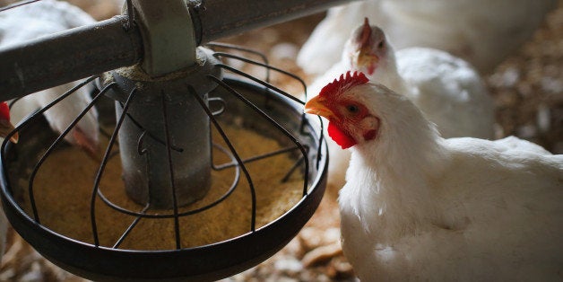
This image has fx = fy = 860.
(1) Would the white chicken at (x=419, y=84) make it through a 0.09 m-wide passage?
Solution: no
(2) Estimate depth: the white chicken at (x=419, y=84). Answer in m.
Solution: 1.128 m
